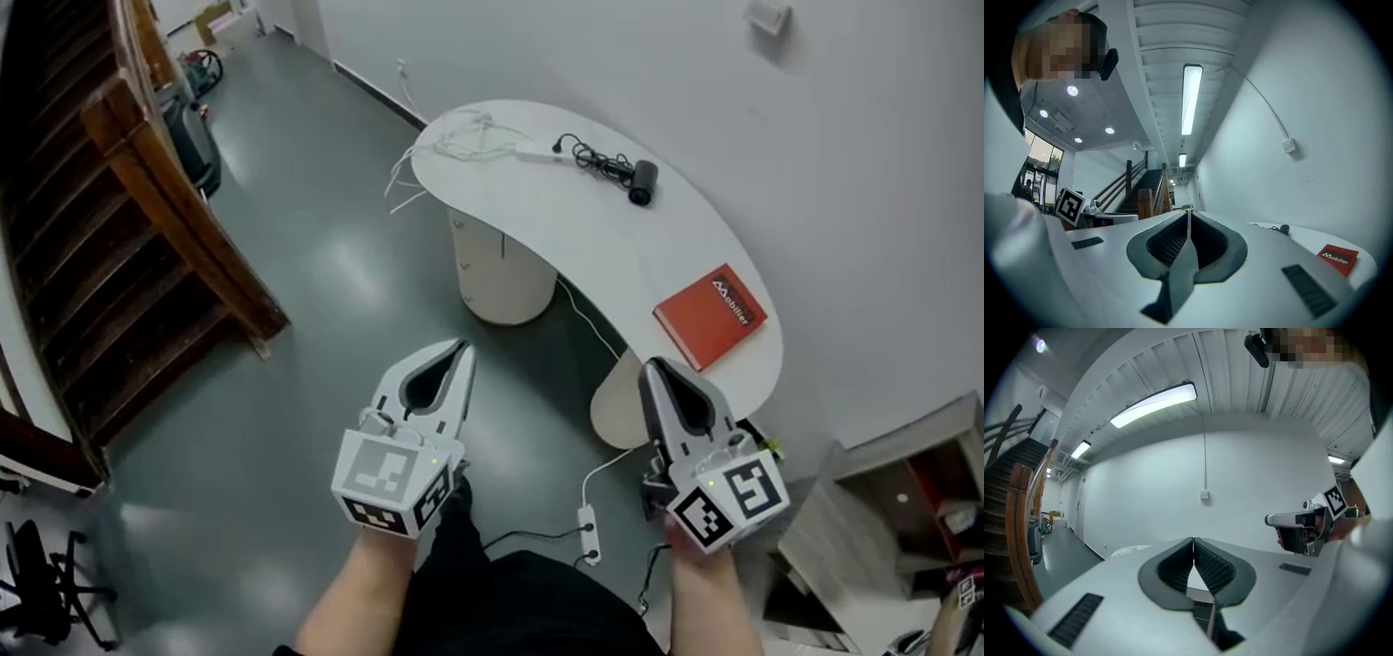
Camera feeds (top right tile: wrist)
### Is point <1160, 76> or is point <1181, 143> the farther one from the camera?
point <1181, 143>

### Please compute the straight-line distance between point <1251, 107> and point <1120, 182>. Answer in feet.
11.4 feet

### Depth estimate for point <1251, 107>, please. Answer in feet.
2.6 feet

### Can you measure point <1163, 94> to point <1228, 183> in feet?
5.6 feet

### What's the camera depth reading for point <1120, 182> in feet?
8.6 feet

### Point <1228, 183> is how far from the camera in feet?
4.8 feet

### Tell me: point <1161, 146> or point <1163, 94>, which is nearer the camera?
point <1163, 94>

